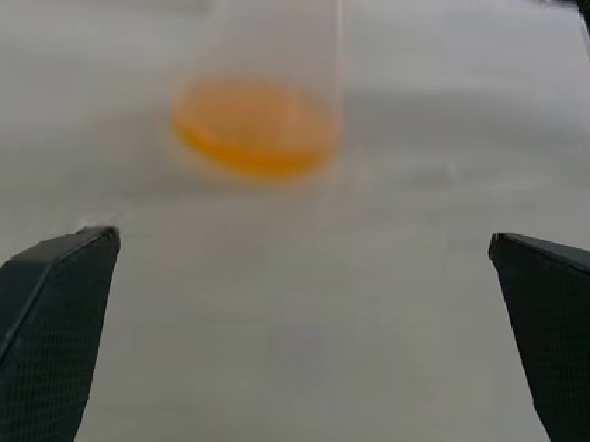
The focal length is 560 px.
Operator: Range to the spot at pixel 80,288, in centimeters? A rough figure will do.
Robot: Maybe 8 cm.
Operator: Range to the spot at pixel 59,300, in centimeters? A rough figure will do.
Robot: Maybe 7 cm.
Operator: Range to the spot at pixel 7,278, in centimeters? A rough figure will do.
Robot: Maybe 7 cm.
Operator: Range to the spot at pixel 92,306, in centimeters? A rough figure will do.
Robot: Maybe 8 cm.
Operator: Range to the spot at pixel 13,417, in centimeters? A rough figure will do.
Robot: Maybe 6 cm.
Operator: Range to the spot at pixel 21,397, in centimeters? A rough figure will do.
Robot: Maybe 6 cm.
